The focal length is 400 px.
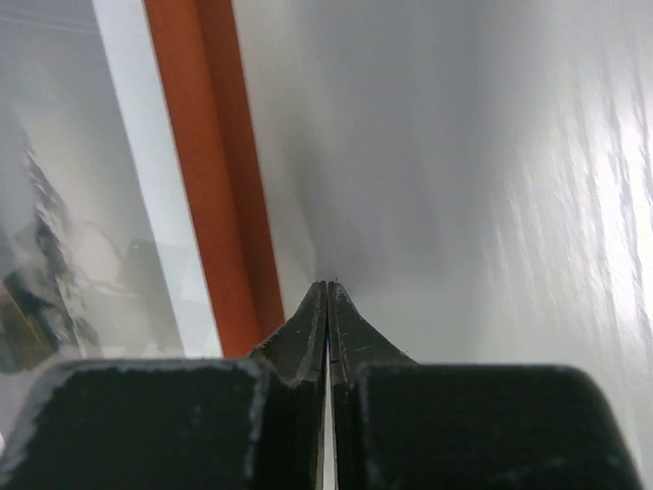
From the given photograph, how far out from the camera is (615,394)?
0.130 m

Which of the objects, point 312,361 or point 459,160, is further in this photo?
point 459,160

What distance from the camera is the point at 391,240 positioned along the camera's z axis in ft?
0.482

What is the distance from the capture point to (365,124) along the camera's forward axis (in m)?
0.138

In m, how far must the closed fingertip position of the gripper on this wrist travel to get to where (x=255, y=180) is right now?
0.055

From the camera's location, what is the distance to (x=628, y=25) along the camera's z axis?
0.103m

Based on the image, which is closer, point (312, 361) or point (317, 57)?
point (312, 361)

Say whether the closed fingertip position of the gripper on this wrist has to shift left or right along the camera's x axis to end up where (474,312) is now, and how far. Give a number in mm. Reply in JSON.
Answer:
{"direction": "right", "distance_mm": 51}

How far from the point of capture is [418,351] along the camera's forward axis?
0.508 ft

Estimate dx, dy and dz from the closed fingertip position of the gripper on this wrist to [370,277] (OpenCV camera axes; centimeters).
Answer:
(1.5, -0.4, 0.5)

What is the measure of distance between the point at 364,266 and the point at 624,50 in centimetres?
10.2

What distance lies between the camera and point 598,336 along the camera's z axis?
12.7 cm

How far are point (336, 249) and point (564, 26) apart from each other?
101 millimetres

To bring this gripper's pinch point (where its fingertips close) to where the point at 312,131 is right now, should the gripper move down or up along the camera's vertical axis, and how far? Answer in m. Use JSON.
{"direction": "up", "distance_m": 0.059}

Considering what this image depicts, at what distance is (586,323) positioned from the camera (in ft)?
0.417

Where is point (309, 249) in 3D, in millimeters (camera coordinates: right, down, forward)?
(-10, 2, 162)

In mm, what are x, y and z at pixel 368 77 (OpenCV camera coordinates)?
(11, -57, 133)

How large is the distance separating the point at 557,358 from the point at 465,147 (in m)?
0.078

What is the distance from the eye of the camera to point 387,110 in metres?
0.134

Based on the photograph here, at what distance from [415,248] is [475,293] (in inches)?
1.03

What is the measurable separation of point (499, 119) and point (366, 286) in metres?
0.075

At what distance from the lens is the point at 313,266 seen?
0.163 m

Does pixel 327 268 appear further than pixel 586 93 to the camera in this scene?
Yes

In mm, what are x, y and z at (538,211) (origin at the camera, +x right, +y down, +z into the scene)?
(64, -10, 123)

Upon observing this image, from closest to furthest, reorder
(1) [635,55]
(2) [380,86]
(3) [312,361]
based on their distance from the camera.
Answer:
(3) [312,361], (1) [635,55], (2) [380,86]

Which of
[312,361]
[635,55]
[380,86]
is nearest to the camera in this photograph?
[312,361]

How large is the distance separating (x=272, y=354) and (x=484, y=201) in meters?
0.086
